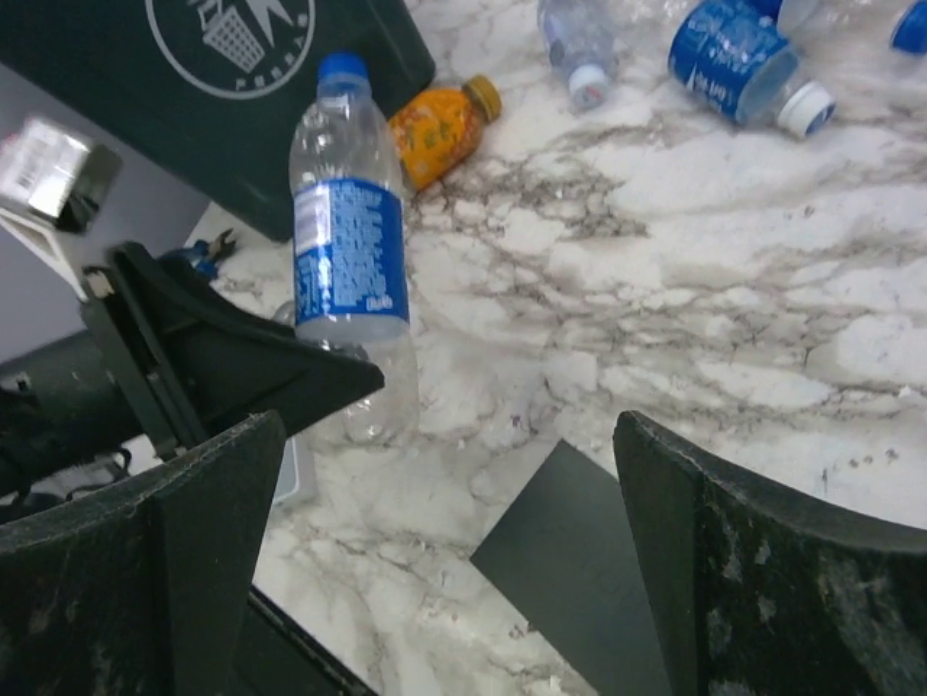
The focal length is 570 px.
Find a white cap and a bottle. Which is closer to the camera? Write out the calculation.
White cap: at (806, 112), depth ≈ 37.6 cm
Bottle: at (345, 170), depth ≈ 29.5 cm
Comparison: 29.5 < 37.6
Closer to the camera: bottle
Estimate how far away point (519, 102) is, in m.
0.54
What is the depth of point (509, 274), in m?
0.47
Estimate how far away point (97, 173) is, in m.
0.24
